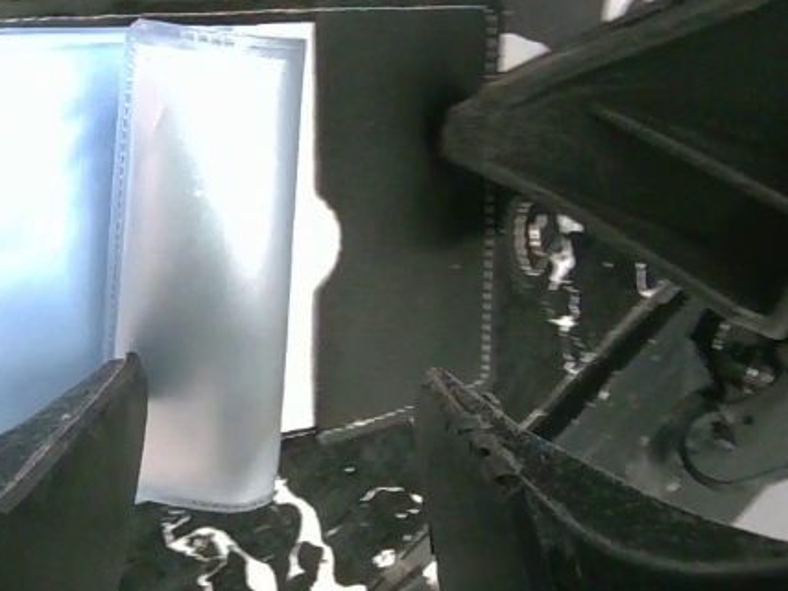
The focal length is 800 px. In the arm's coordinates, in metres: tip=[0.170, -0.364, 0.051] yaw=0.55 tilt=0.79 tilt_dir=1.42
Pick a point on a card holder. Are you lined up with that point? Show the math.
Card holder: at (401, 52)
Spot straight below the gripper: (268, 378)
Error right in the picture ~ 0.049 m
Error up in the picture ~ 0.058 m
Picture right, in the arm's axes = (cos(yaw), sin(yaw)) = (cos(0.55), sin(0.55)) = (0.853, 0.523)
Picture up, in the arm's axes = (-sin(yaw), cos(yaw)) = (-0.523, 0.853)
Move = error right * picture right + error up * picture up = 0.049 * (0.853, 0.523) + 0.058 * (-0.523, 0.853) = (0.011, 0.075) m
New position = tip + move = (0.170, -0.364) + (0.011, 0.075) = (0.181, -0.289) m
Distance to move = sqrt(0.011**2 + 0.075**2) = 0.076 m
Lined up (within 0.02 m)? 0.076 >= 0.02, so no
